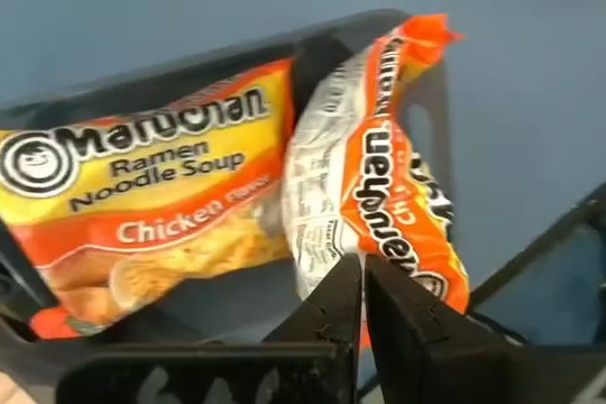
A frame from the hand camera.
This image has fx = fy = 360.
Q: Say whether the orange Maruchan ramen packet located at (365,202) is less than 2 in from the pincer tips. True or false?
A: True
